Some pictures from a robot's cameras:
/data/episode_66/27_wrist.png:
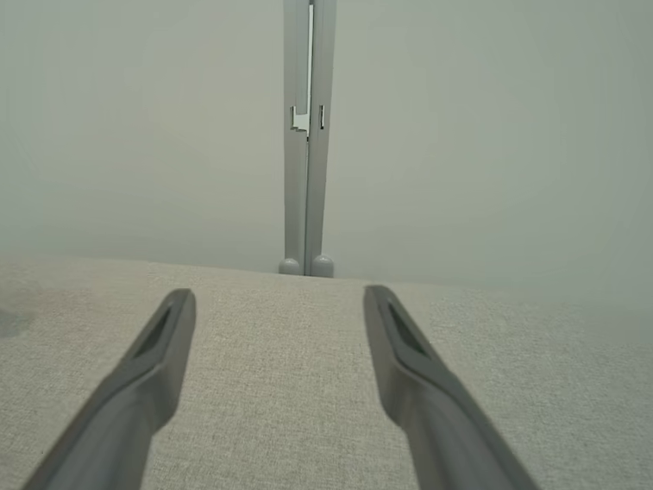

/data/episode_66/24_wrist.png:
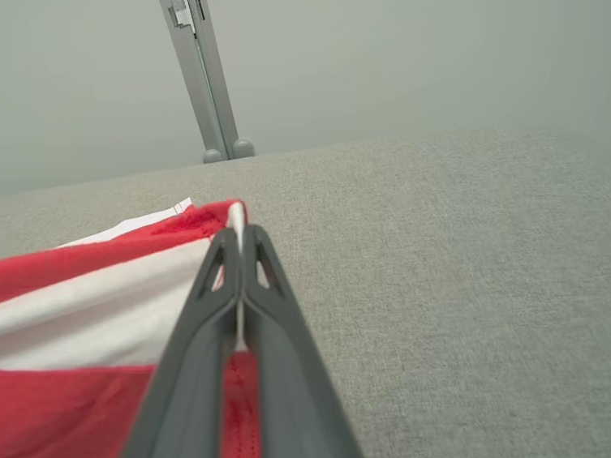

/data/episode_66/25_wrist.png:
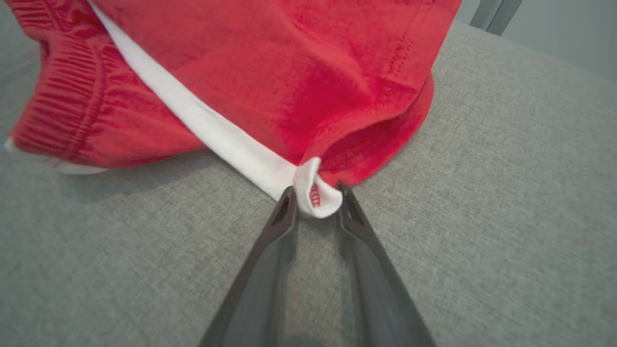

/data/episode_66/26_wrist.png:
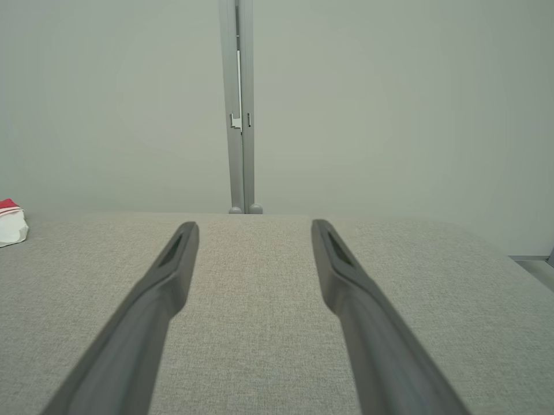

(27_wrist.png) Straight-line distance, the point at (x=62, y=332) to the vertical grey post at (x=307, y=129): forty-seven centimetres.
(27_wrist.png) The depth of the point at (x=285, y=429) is twenty-five centimetres.
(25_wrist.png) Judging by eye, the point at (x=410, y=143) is twelve centimetres from the camera.
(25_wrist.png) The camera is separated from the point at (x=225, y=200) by ten centimetres.
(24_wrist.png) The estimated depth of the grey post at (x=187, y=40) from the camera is sixty-one centimetres.
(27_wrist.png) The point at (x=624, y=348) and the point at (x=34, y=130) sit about eighty-seven centimetres from each other.
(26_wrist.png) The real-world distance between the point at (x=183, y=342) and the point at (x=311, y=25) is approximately sixty-seven centimetres.
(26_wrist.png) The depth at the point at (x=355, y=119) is seventy-two centimetres.
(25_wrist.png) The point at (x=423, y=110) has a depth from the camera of twelve centimetres.
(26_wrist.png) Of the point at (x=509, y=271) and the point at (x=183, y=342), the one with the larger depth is the point at (x=509, y=271).
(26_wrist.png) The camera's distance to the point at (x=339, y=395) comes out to twenty-two centimetres.
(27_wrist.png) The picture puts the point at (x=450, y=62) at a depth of sixty-three centimetres.
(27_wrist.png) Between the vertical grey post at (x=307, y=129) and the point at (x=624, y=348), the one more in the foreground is the point at (x=624, y=348).
